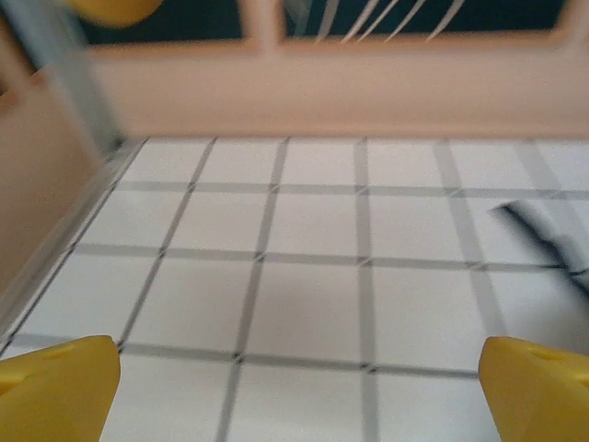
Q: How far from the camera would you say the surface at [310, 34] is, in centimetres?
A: 42.6 centimetres
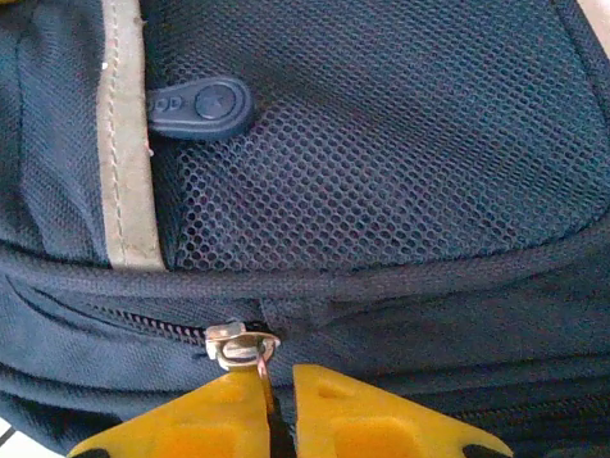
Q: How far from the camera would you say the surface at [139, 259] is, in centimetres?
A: 10.8 centimetres
